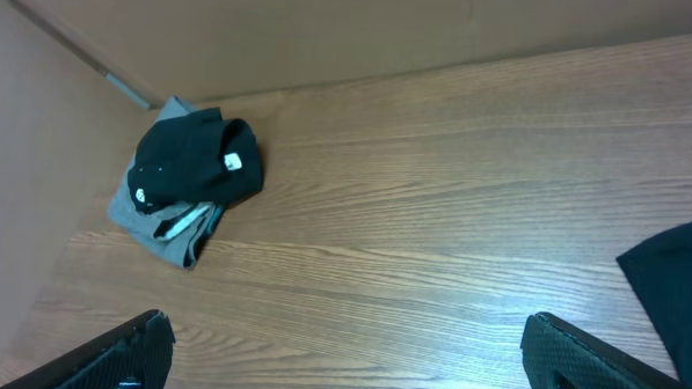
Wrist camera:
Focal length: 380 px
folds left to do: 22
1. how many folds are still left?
22 folds
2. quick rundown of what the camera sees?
A wood-grain surface with a crumpled pile of dark and grey-blue fabric at the upper left and another dark piece of fabric cut off at the right edge. Plain beige panels border the surface at the top and left. Two dark gripper fingers show at the bottom, with bare surface between them.
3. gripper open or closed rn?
Open
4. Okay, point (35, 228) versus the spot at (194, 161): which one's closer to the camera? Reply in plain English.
Measured from the camera, the closer of point (35, 228) and the spot at (194, 161) is the spot at (194, 161).
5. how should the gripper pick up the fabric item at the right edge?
Pinch a fold or corner of the fabric from above and lift slowly so it doesn't drag or snag.
